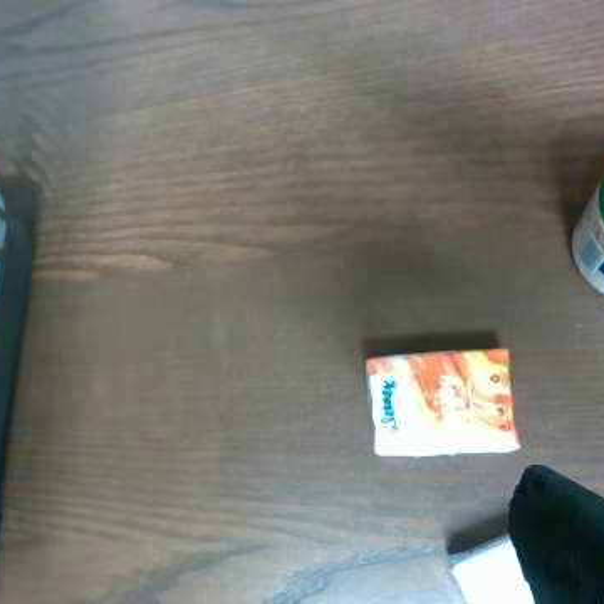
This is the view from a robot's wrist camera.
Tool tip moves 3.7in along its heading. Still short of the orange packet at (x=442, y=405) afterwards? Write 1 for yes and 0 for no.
1

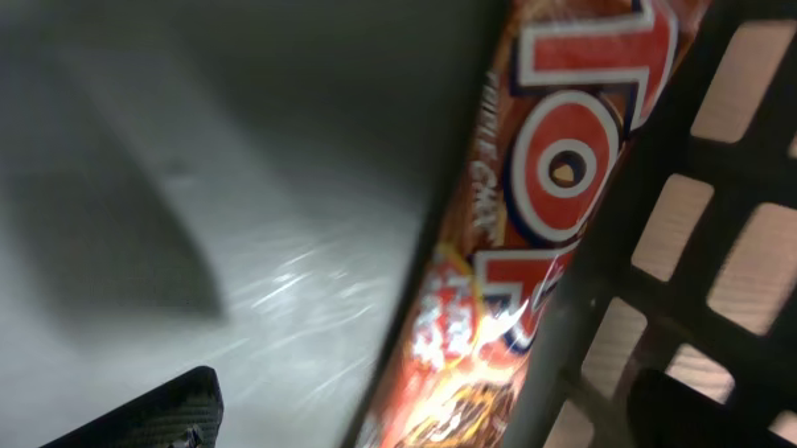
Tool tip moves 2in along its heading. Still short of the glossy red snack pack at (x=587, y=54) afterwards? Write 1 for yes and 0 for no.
0

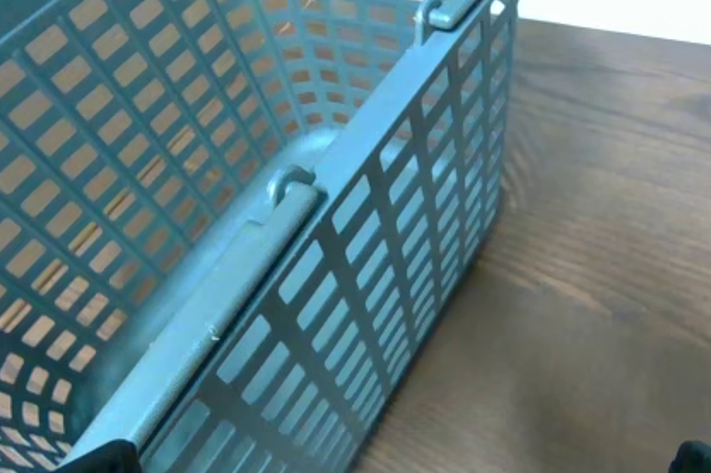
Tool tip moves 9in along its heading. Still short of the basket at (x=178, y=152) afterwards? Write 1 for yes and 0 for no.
1

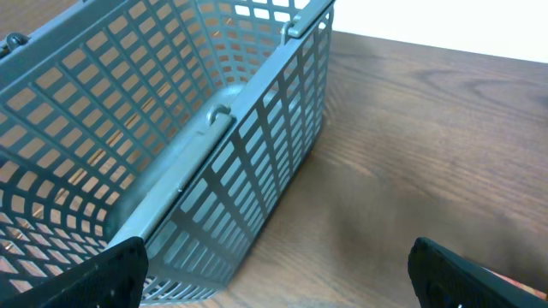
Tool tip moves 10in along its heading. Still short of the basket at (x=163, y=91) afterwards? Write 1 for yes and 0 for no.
1

